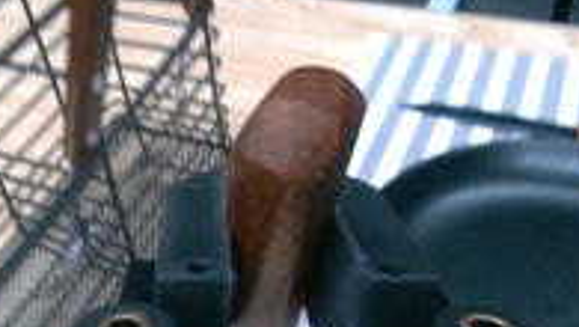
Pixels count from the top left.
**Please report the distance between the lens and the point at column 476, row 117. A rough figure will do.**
Roughly 43 cm from the viewpoint.

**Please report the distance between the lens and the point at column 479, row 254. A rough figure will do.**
Roughly 34 cm from the viewpoint.

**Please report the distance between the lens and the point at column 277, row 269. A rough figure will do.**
Roughly 9 cm from the viewpoint.

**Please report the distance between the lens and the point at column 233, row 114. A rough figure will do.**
Roughly 46 cm from the viewpoint.

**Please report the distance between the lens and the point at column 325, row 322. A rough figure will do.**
Roughly 9 cm from the viewpoint.

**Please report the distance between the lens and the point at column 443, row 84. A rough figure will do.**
Roughly 47 cm from the viewpoint.

